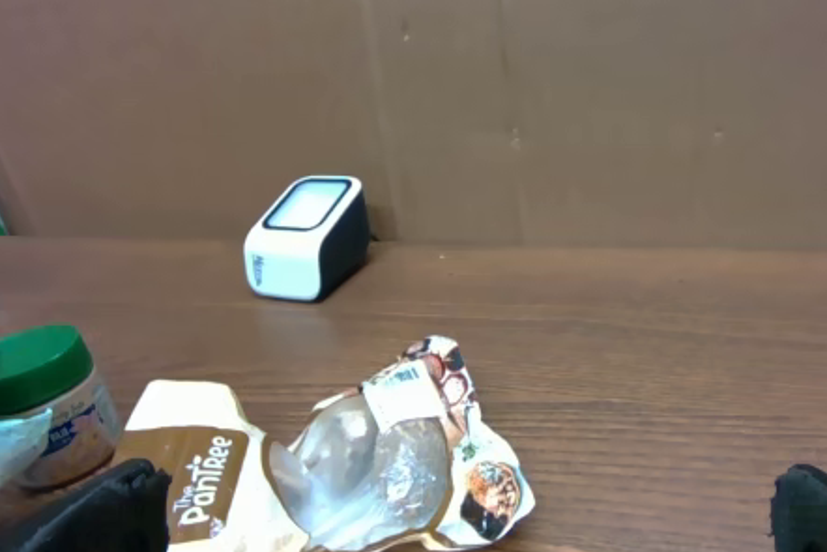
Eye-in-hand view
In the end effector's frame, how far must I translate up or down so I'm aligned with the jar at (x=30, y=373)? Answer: Down by 129 mm.
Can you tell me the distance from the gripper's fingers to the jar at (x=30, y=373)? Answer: About 369 mm.
